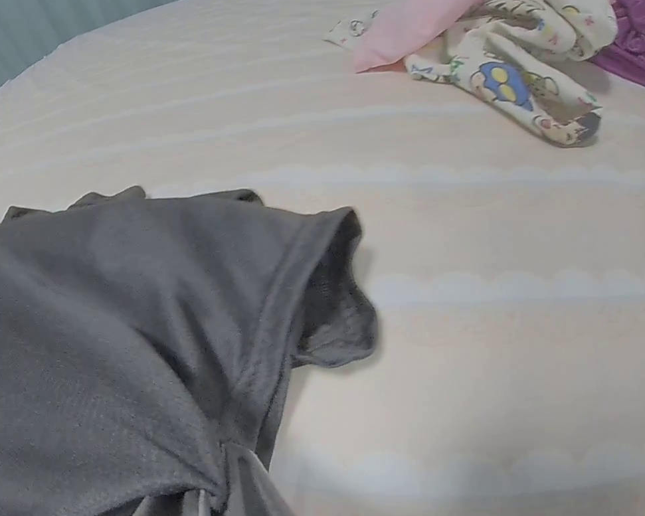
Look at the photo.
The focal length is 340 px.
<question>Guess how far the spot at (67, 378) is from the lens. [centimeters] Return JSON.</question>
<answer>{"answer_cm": 10.8}</answer>
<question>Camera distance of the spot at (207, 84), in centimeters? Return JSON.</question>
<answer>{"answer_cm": 34.0}</answer>
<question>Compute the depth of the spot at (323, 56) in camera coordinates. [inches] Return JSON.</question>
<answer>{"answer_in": 13.6}</answer>
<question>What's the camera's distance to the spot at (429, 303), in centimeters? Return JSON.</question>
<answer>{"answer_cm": 15.3}</answer>
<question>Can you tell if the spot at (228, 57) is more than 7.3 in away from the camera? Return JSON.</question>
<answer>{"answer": true}</answer>
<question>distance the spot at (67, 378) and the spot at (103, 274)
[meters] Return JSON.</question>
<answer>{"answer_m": 0.051}</answer>
